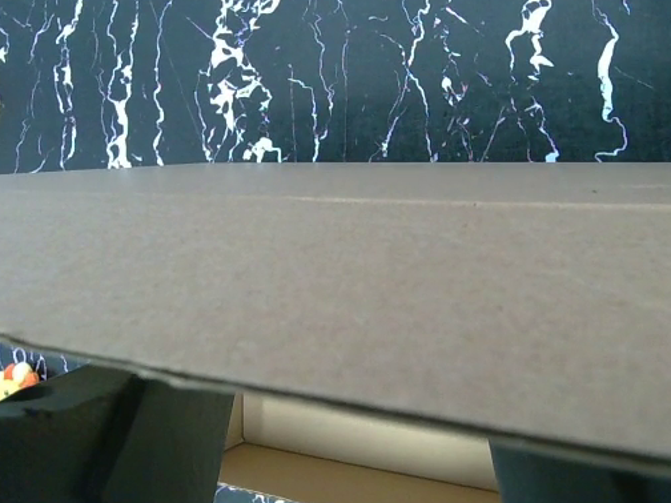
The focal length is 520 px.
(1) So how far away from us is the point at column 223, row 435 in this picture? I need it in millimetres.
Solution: about 128 millimetres
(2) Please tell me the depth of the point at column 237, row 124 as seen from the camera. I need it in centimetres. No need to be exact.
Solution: about 38 centimetres
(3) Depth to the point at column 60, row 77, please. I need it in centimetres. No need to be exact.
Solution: about 45 centimetres
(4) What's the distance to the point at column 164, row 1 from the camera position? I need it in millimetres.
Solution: about 410 millimetres
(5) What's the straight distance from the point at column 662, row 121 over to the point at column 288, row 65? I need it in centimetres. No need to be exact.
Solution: about 24 centimetres
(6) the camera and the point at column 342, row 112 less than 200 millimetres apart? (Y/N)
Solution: N
